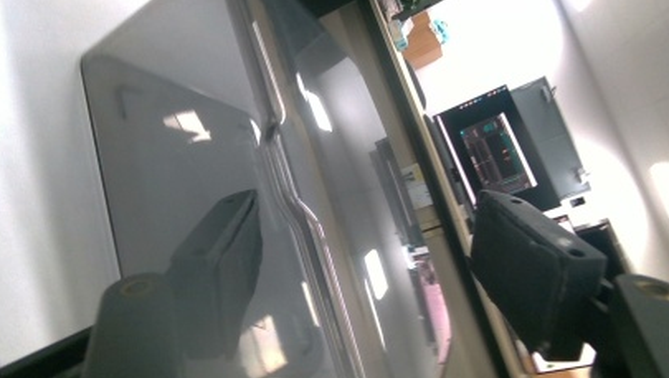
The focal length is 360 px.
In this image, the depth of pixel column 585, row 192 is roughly three hundred forty-six centimetres.
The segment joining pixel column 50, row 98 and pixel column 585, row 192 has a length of four hundred eighteen centimetres.
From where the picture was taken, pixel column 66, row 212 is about fifteen centimetres away.
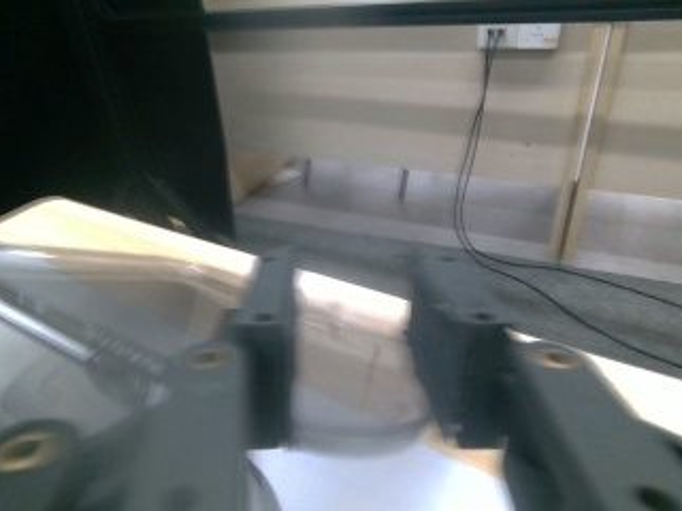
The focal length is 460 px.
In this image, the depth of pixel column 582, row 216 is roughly one hundred twenty-seven centimetres.
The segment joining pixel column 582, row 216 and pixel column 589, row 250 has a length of eighteen centimetres.
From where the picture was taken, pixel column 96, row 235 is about forty-one centimetres away.
